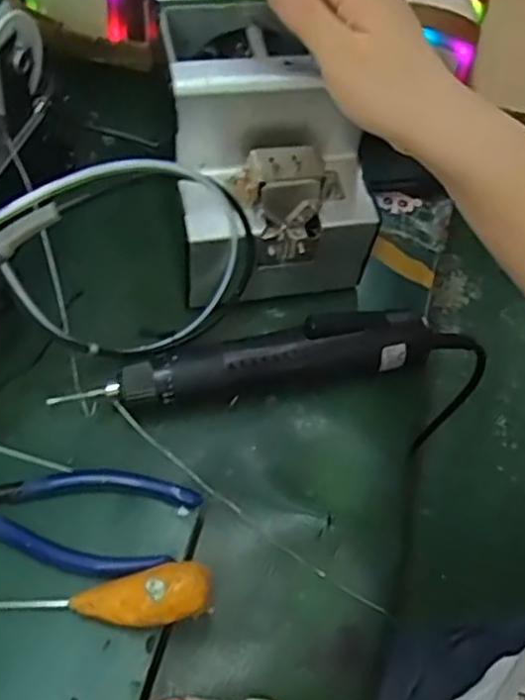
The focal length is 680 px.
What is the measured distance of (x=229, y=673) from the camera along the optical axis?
0.358 metres

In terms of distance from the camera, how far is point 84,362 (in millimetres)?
429

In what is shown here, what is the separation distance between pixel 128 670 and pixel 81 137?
0.387m

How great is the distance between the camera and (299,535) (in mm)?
396

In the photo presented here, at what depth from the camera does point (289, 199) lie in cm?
41.4

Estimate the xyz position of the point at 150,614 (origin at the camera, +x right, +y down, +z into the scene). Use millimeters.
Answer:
(-54, 126, 332)

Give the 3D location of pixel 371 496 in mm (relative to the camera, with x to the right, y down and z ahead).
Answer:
(67, 90, 423)

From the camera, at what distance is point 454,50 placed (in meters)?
0.520

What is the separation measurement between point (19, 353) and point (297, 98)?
24.1 centimetres

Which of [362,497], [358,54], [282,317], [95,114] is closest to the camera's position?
[358,54]

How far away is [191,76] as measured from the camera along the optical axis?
0.375 m

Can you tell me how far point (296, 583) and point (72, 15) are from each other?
47.7 cm

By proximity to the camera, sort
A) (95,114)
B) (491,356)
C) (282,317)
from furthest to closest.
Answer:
(491,356), (95,114), (282,317)

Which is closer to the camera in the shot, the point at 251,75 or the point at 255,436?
the point at 251,75

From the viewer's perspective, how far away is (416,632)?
0.520 m

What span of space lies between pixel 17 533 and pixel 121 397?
9.4 centimetres

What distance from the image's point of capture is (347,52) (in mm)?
346

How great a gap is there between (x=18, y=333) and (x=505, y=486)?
3.246 ft

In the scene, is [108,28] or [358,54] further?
[108,28]

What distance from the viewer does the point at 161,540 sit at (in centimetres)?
37.0

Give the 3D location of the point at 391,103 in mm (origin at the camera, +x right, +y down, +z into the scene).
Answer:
(68, -130, 353)

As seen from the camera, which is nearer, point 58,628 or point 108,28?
point 58,628

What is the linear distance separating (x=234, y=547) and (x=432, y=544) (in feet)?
2.617
